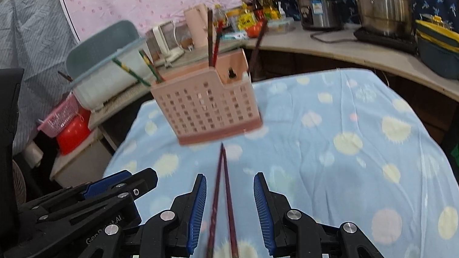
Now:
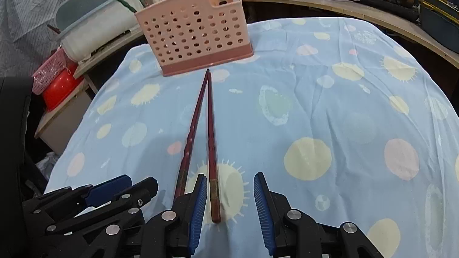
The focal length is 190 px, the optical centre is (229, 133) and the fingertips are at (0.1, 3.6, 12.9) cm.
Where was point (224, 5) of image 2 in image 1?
[234, 82]
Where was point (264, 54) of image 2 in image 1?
[273, 126]
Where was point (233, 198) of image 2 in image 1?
out of view
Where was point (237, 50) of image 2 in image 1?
[247, 123]
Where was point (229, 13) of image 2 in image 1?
[239, 91]
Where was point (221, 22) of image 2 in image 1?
[232, 99]
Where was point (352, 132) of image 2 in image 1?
[345, 207]
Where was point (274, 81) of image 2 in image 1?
[282, 159]
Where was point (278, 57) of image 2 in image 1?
[285, 132]
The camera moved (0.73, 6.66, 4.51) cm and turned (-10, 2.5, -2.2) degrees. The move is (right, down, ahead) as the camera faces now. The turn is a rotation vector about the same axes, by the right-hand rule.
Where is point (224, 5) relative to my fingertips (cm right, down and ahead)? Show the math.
In image 1: (234, 82)
Lens distortion: too large to triangulate
Depth: about 24.8 cm
Right of the camera: about -0.9 cm
Down from the camera: about -20.3 cm
Offset = (right, down, depth) - fingertips = (-0.9, -20.3, 24.8) - (0.1, 3.6, 12.9) = (-1.0, -23.9, 11.9) cm
Between the fingers? no
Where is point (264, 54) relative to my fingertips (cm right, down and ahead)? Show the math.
In image 1: (273, 126)
Lens distortion: too large to triangulate
Depth: about 30.9 cm
Right of the camera: about 6.2 cm
Down from the camera: about -14.0 cm
Offset = (right, down, depth) - fingertips = (6.2, -14.0, 30.9) - (0.1, 3.6, 12.9) = (6.1, -17.6, 18.0) cm
Between the fingers? no
